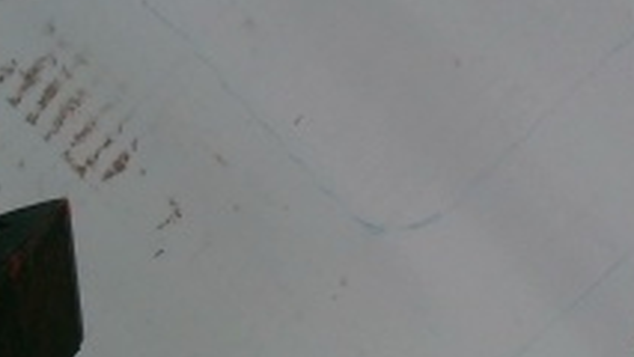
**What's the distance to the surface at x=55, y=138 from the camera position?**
11.0 inches

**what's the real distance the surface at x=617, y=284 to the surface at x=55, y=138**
9.9 inches

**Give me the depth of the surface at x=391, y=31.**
10.8 inches

